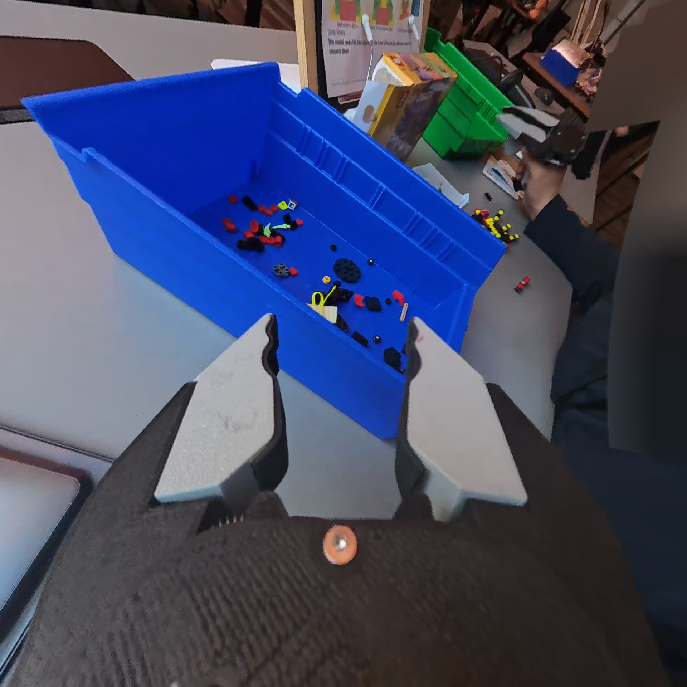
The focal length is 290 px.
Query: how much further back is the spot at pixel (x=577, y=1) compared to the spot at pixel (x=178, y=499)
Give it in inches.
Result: Approximately 162.7 inches
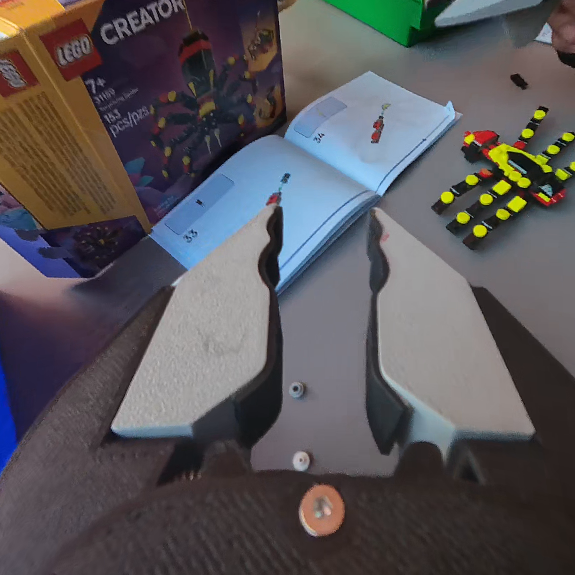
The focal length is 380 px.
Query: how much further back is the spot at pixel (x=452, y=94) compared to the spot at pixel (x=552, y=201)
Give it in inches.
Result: Approximately 3.4 inches
